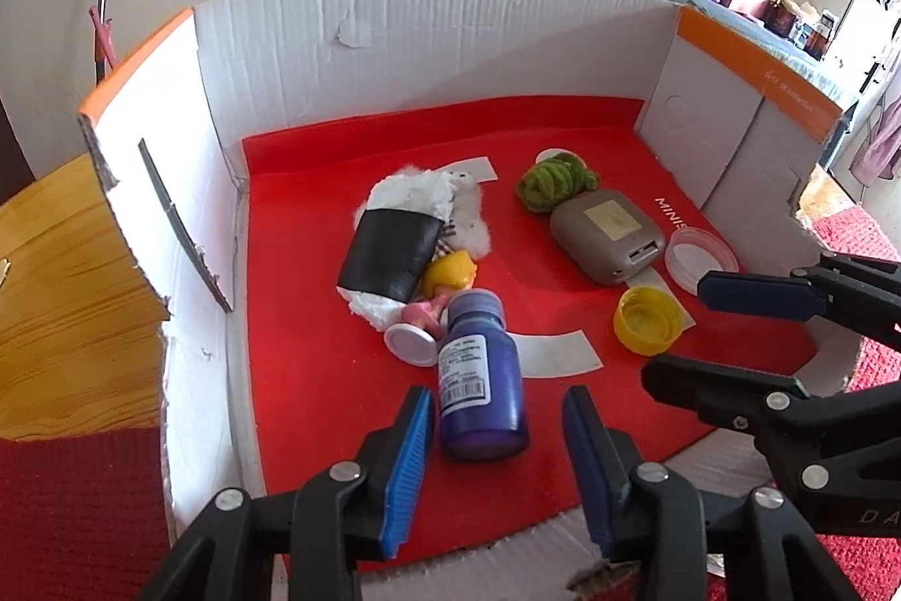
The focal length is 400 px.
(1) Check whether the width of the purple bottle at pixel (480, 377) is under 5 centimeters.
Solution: Yes.
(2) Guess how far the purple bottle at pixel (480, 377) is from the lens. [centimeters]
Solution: 11.6 centimeters.
